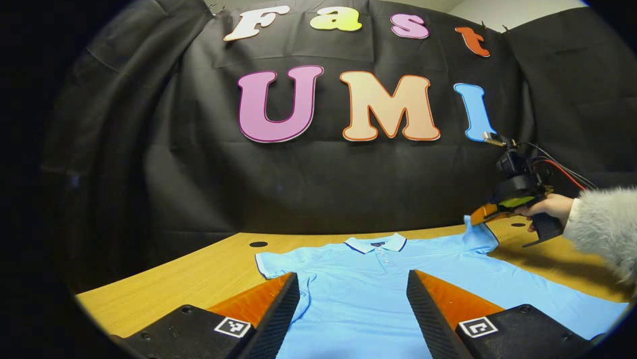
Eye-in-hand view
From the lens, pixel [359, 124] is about 660 mm away.
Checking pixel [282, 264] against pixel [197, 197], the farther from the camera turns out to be pixel [197, 197].
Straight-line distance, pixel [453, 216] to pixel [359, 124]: 479 mm.
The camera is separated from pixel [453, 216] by 618 mm.
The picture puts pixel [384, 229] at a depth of 647 mm.
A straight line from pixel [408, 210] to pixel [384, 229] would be 105 mm long.
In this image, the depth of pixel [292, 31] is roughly 700 mm.
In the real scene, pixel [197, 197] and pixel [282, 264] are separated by 475 mm, point to point.
